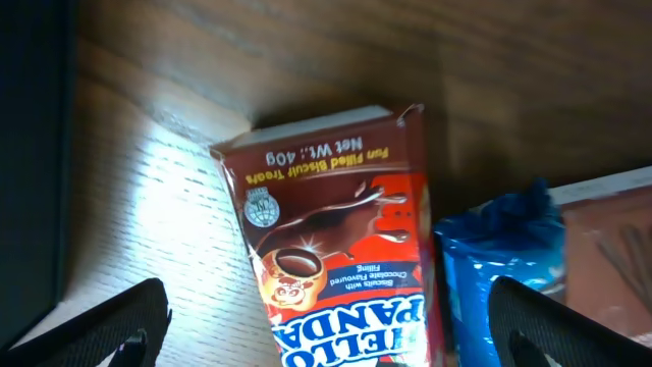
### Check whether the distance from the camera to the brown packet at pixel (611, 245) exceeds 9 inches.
No.

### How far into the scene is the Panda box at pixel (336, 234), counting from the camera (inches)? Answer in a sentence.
I'd say 4.3 inches.

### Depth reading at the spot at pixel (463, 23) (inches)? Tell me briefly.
Looks like 5.0 inches.

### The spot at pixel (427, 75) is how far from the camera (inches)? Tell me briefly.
Depth: 5.2 inches.

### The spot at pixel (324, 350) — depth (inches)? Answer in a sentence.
The camera is 4.8 inches from the spot at pixel (324, 350).

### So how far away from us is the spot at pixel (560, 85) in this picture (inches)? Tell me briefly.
About 5.2 inches from the camera.

